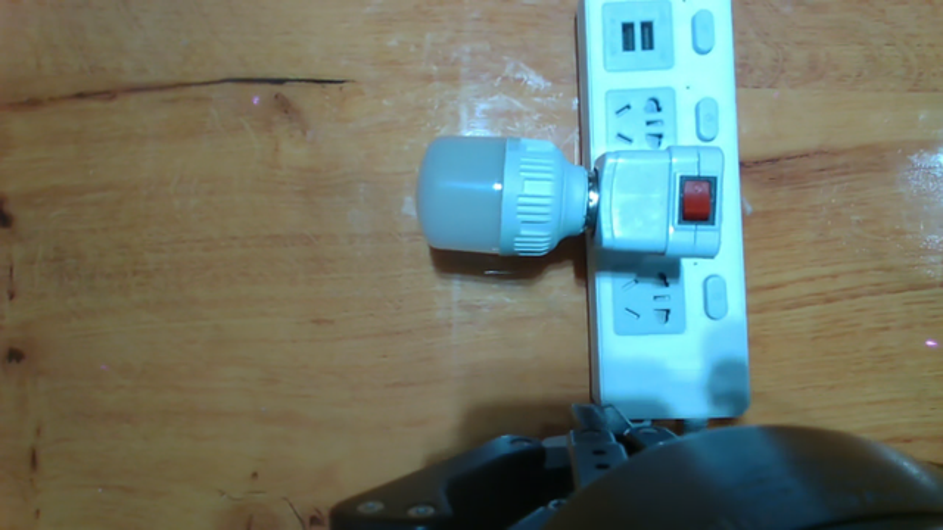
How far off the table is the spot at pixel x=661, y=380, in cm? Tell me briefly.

It's 3.2 centimeters up.

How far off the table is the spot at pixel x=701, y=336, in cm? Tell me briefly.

It's 3.3 centimeters up.

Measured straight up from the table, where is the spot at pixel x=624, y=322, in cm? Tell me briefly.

It's 3.2 centimeters up.

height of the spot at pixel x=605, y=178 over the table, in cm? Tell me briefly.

It's 8.9 centimeters up.

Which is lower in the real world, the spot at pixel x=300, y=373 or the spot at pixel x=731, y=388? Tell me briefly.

The spot at pixel x=300, y=373 is lower.

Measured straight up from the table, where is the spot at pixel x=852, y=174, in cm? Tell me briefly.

Its height is 0.0 centimeters.

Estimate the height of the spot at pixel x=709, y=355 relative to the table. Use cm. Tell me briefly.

It's 3.3 centimeters up.

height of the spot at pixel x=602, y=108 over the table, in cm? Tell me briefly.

Its height is 3.1 centimeters.

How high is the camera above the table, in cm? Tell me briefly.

It's 34.8 centimeters up.

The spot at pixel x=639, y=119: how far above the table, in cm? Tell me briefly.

It's 3.1 centimeters up.

